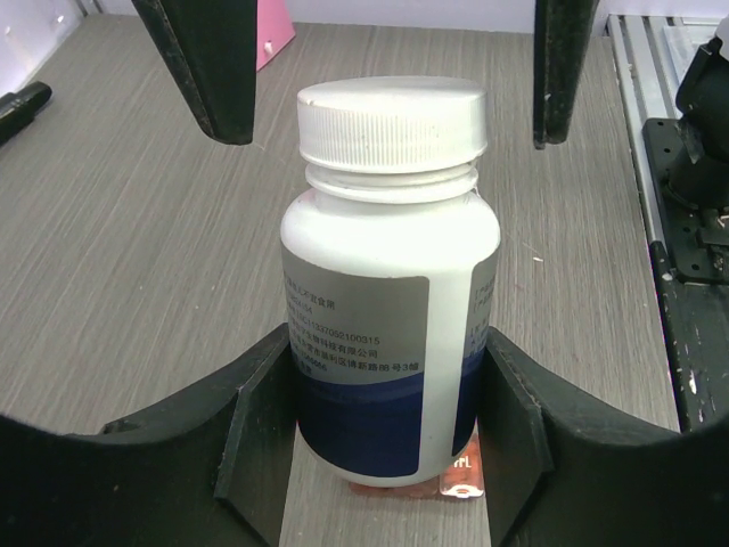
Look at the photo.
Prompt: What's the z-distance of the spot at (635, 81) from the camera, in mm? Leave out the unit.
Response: 545

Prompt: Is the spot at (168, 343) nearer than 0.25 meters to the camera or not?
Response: No

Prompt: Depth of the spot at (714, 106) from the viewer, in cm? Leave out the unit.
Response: 34.3

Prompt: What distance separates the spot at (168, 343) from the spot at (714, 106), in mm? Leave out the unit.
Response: 456

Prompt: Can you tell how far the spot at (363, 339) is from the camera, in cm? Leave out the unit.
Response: 10.0

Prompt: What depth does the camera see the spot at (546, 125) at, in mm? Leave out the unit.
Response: 90

